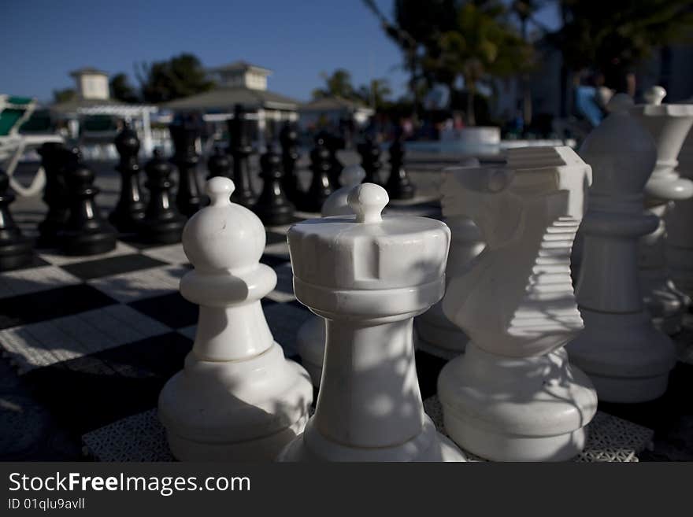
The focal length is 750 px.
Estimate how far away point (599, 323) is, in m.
1.42
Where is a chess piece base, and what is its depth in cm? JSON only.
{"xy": [392, 453], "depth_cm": 105.1}
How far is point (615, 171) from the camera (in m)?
1.36
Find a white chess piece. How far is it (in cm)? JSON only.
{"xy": [518, 312], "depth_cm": 118.2}
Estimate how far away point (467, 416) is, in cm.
122.7
